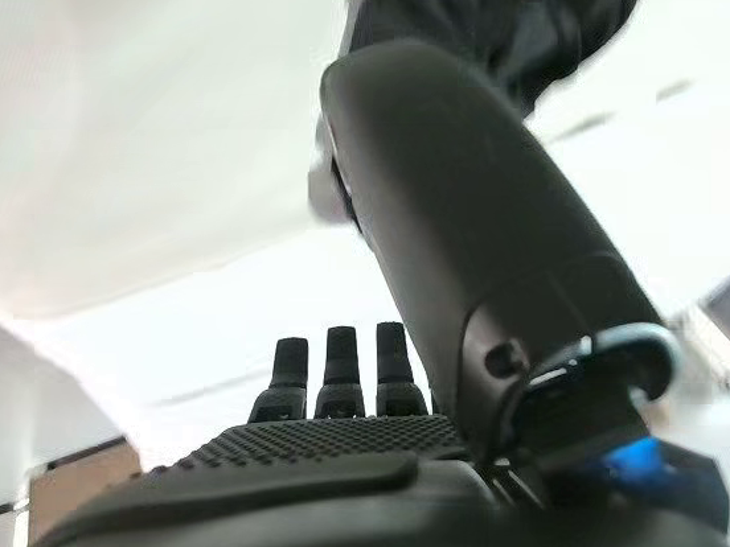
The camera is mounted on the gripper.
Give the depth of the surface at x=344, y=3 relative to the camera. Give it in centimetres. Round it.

33

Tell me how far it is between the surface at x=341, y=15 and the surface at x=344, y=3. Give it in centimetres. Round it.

1

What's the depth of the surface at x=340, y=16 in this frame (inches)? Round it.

13

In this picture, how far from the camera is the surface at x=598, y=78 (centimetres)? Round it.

45

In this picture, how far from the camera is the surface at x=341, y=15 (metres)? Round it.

0.34

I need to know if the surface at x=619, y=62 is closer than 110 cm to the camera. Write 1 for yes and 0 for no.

1

